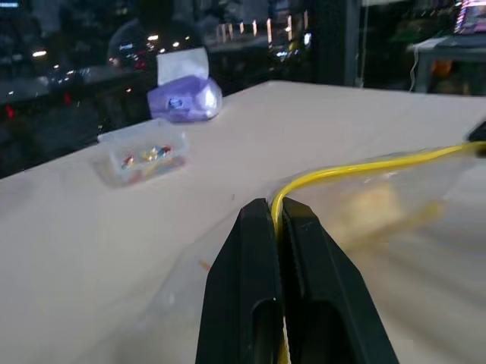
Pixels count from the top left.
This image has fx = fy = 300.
checking depth order, the lilac pack near (186, 99) or point (428, 48) nearer the camera? Tell me briefly.
Answer: Going with the lilac pack near (186, 99).
Which object, point (242, 222) or the small box near (145, 156), has more distance to the camera? Answer in a sentence.
Answer: It's the small box near (145, 156).
Say the depth of point (377, 148). Tell me briefly.
Answer: Depth: 38.2 cm.
